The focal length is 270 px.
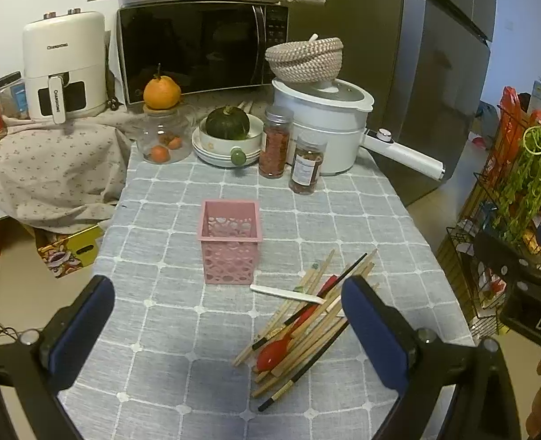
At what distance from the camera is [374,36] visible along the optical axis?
59.1 centimetres

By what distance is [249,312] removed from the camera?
1.156ft

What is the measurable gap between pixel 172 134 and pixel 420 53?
0.650 meters

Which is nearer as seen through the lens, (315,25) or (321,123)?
(321,123)

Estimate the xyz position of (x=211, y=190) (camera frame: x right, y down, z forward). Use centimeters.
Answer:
(-11.5, -5.8, 52.8)

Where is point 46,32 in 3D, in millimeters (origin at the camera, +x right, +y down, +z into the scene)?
(-487, -426, 344)

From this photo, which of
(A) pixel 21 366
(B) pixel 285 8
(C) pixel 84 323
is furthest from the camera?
(B) pixel 285 8

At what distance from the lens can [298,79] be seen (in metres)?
0.509

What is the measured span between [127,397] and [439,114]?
105.3cm

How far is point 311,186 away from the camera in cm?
54.4

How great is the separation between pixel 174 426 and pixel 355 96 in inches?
26.04

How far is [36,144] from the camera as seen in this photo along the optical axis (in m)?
0.463

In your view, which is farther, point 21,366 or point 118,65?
point 118,65

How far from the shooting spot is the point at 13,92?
416 millimetres

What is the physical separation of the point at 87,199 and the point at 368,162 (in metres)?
0.762

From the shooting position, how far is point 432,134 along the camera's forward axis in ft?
2.615

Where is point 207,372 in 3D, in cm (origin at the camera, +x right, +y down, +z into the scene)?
(-6.7, 18.2, 28.2)

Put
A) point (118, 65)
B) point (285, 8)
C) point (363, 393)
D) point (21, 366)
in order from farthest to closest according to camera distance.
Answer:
1. point (285, 8)
2. point (118, 65)
3. point (363, 393)
4. point (21, 366)

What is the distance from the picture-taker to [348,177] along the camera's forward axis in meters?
0.616

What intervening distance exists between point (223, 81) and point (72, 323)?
694mm

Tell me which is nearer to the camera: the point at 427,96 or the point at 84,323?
the point at 84,323

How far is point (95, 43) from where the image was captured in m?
0.459

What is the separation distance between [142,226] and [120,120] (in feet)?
1.100
